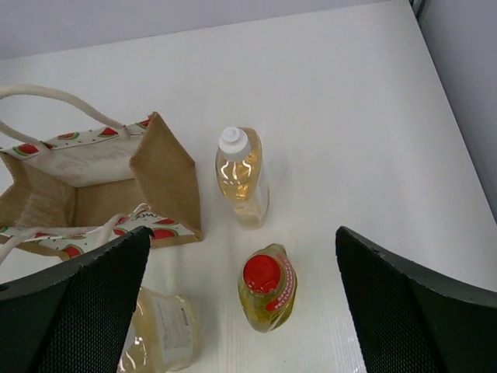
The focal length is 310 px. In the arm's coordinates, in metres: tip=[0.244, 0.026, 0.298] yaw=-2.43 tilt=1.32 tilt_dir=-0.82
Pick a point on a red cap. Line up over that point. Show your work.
Red cap: at (261, 270)
Where the gripper would land: (260, 267)
Error right in the picture ≈ 0.001 m
Error up in the picture ≈ -0.002 m
Picture right, in the arm's axes = (cos(yaw), sin(yaw)) = (cos(-2.43), sin(-2.43)) = (-0.757, -0.653)
Picture up, in the arm's axes = (-sin(yaw), cos(yaw)) = (0.653, -0.757)
Move = error right × picture right + error up × picture up = 0.001 × (-0.757, -0.653) + (-0.002) × (0.653, -0.757) = (-0.002, 0.001) m
Target = tip + move = (0.244, 0.026) + (-0.002, 0.001) = (0.242, 0.027) m
Distance to move = √((-0.002)² + 0.001²) = 0.002 m
Lined up before the move (within 0.02 m)? 0.002 < 0.02, so yes
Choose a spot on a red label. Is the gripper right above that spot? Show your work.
Red label: at (285, 295)
Where the gripper would land: (260, 267)
Error right in the picture ≈ 0.018 m
Error up in the picture ≈ -0.016 m
Picture right, in the arm's axes = (cos(yaw), sin(yaw)) = (cos(-2.43), sin(-2.43)) = (-0.757, -0.653)
Picture up, in the arm's axes = (-sin(yaw), cos(yaw)) = (0.653, -0.757)
Move = error right × picture right + error up × picture up = 0.018 × (-0.757, -0.653) + (-0.016) × (0.653, -0.757) = (-0.024, 0.000) m
Target = tip + move = (0.244, 0.026) + (-0.024, 0.000) = (0.220, 0.026) m
Distance to move = √((-0.024)² + 0.000²) = 0.024 m
Lined up (within 0.02 m)? 0.024 ≥ 0.02, so no
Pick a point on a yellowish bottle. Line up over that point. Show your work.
Yellowish bottle: at (241, 175)
Where the gripper would land: (260, 267)
Error right in the picture ≈ -0.023 m
Error up in the picture ≈ 0.105 m
Picture right, in the arm's axes = (cos(yaw), sin(yaw)) = (cos(-2.43), sin(-2.43)) = (-0.757, -0.653)
Picture up, in the arm's axes = (-sin(yaw), cos(yaw)) = (0.653, -0.757)
Move = error right × picture right + error up × picture up = -0.023 × (-0.757, -0.653) + 0.105 × (0.653, -0.757) = (0.086, -0.064) m
Target = tip + move = (0.244, 0.026) + (0.086, -0.064) = (0.330, -0.038) m
Distance to move = √(0.086² + (-0.064)²) = 0.107 m
Lined up before the move (within 0.02 m)? 0.107 ≥ 0.02, so no
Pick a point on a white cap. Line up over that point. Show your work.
White cap: at (234, 140)
Where the gripper would land: (260, 267)
Error right in the picture ≈ -0.025 m
Error up in the picture ≈ 0.127 m
Picture right, in the arm's axes = (cos(yaw), sin(yaw)) = (cos(-2.43), sin(-2.43)) = (-0.757, -0.653)
Picture up, in the arm's axes = (-sin(yaw), cos(yaw)) = (0.653, -0.757)
Move = error right × picture right + error up × picture up = -0.025 × (-0.757, -0.653) + 0.127 × (0.653, -0.757) = (0.102, -0.080) m
Target = tip + move = (0.244, 0.026) + (0.102, -0.080) = (0.346, -0.054) m
Distance to move = √(0.102² + (-0.080)²) = 0.130 m
Lined up before the move (within 0.02 m)? 0.130 ≥ 0.02, so no
